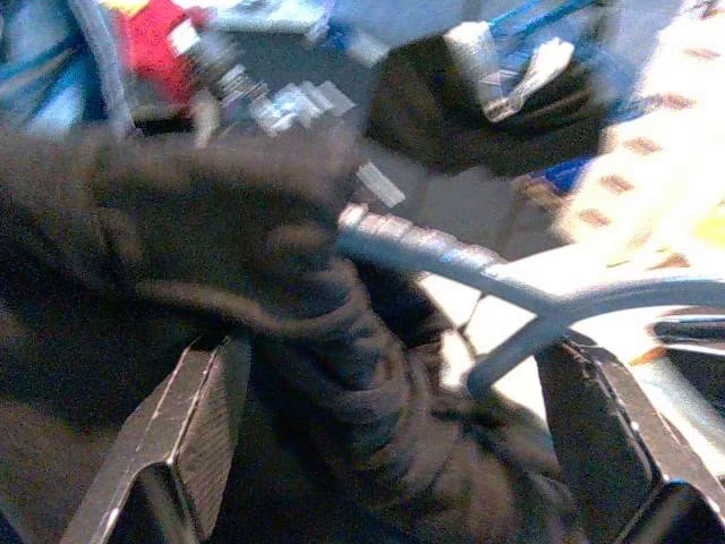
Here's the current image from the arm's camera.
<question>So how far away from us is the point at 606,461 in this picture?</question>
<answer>Depth: 7.6 cm.</answer>
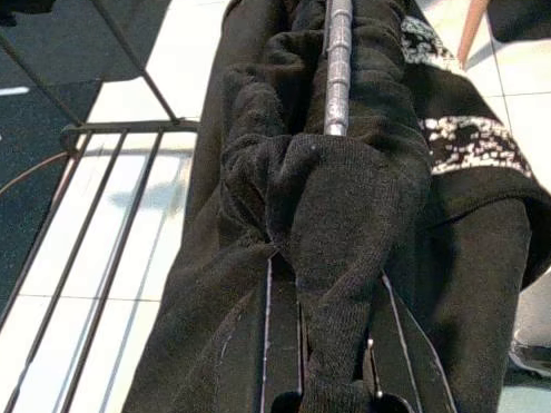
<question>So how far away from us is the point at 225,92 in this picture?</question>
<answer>Depth: 14.4 cm.</answer>
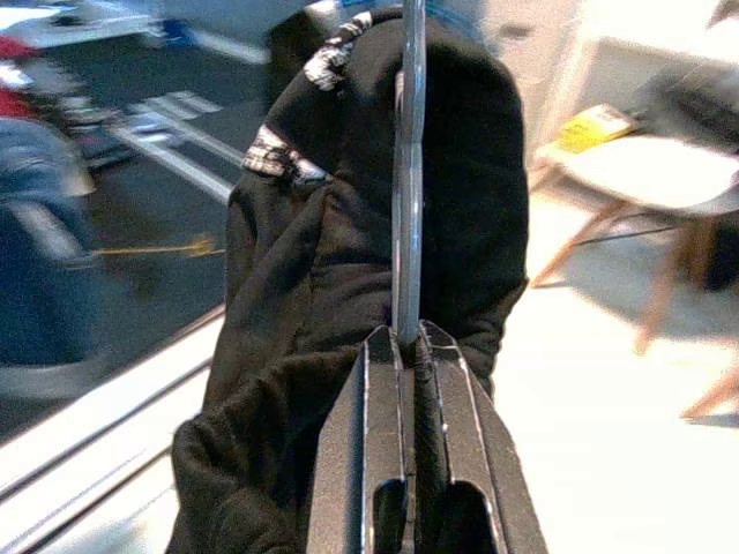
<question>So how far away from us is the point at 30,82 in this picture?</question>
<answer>Depth: 108.0 cm.</answer>
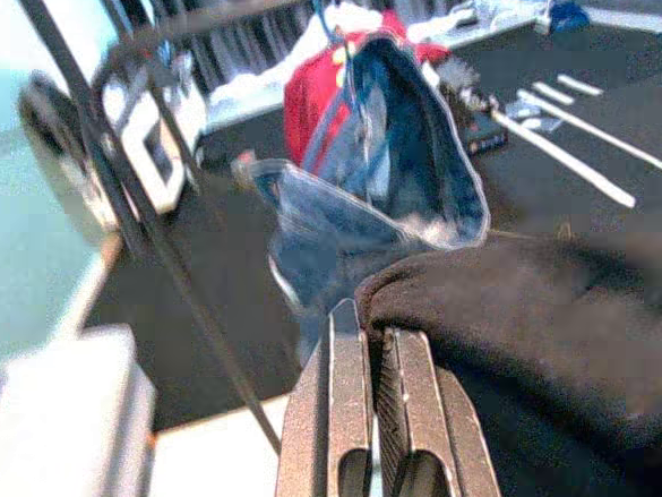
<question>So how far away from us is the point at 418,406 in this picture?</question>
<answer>Depth: 7.0 cm.</answer>
